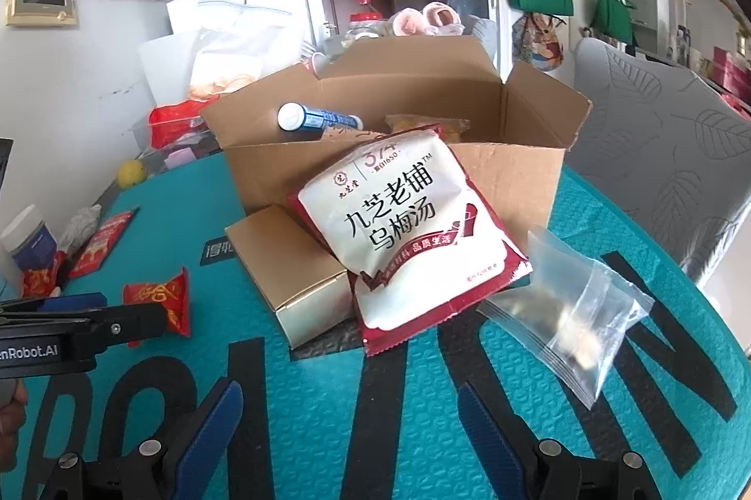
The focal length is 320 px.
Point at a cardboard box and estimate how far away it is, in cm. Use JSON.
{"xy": [303, 283], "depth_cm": 16.7}
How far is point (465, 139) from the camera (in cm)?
36.3
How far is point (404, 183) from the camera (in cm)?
15.4
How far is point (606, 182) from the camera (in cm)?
38.5
